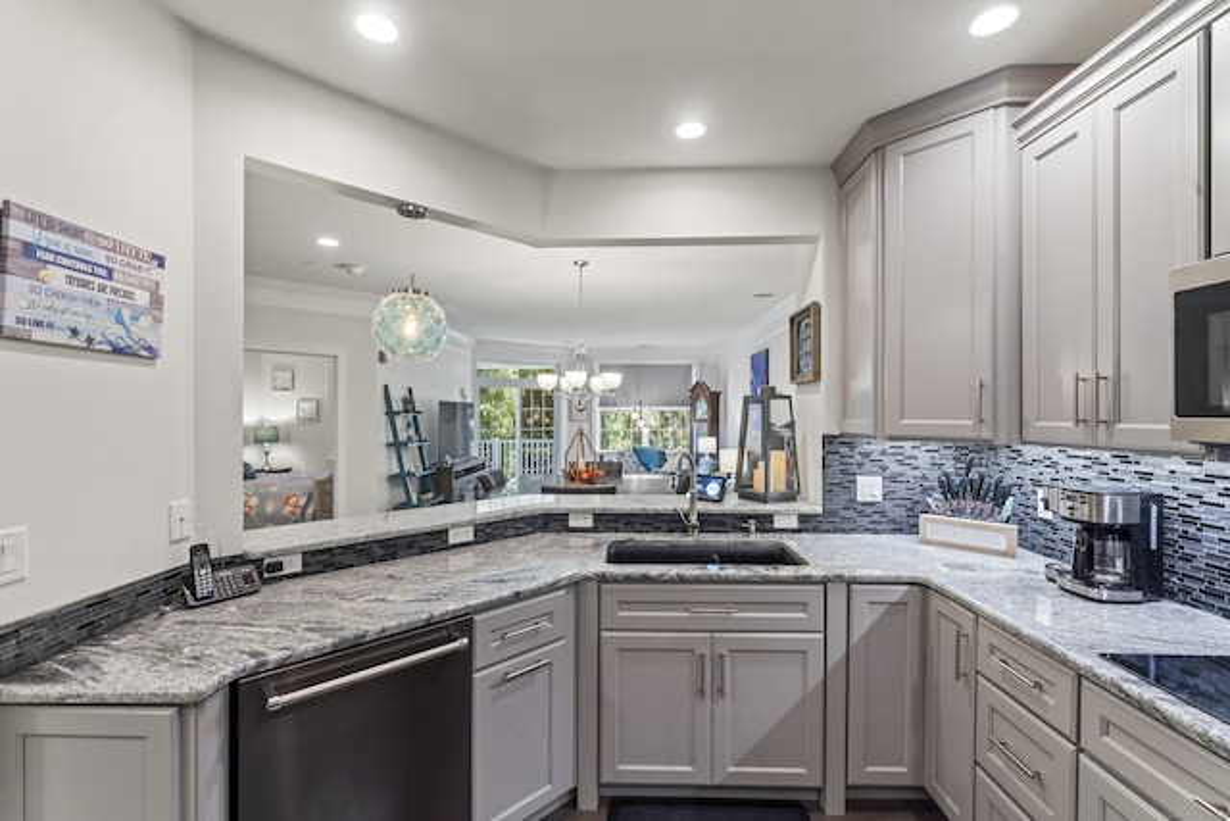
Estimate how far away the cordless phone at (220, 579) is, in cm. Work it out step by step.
Edge pixels: (183, 580), (261, 579)
Actual size across the line of sight: about 22.5 cm
Size in the image = sqrt((261 - 183)^2 + (580 - 579)^2) = 78 px
Focal length: about 600 px
Distance = focal length * actual size / size in the image = 600 * 22.5 / 78 = 173.1 cm
